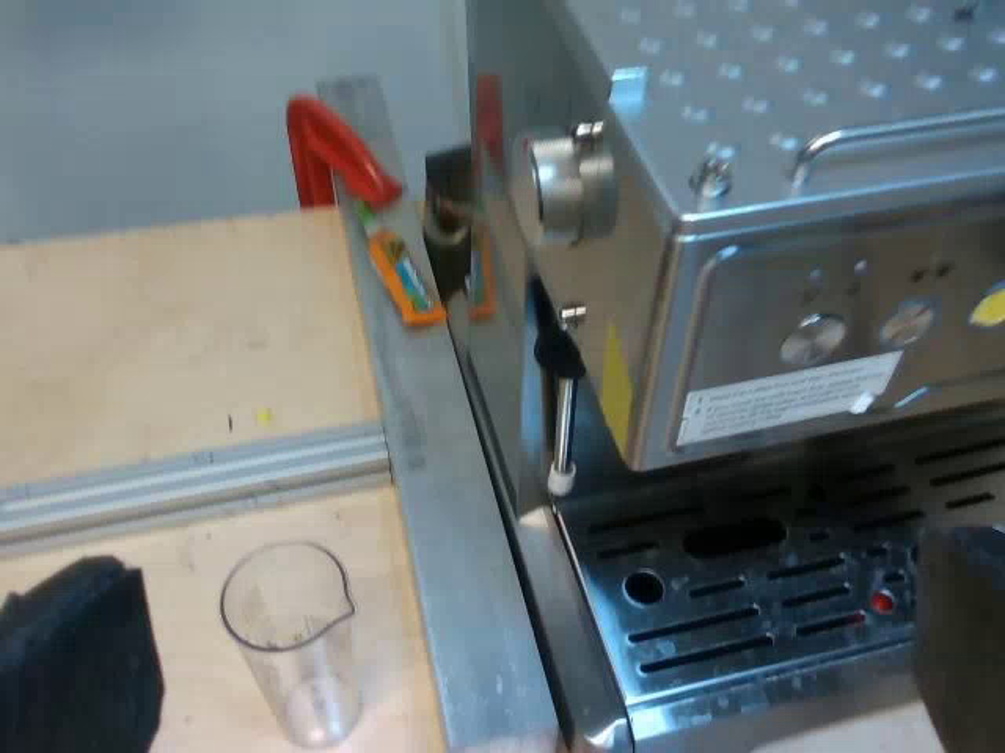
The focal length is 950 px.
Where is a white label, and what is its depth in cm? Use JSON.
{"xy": [839, 388], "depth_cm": 29.5}
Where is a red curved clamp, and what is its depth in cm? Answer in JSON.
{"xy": [325, 148], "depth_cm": 68.6}
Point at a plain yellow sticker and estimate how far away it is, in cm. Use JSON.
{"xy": [616, 392], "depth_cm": 30.5}
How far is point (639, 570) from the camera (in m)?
0.47
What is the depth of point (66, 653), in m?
0.10
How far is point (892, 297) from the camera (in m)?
0.27
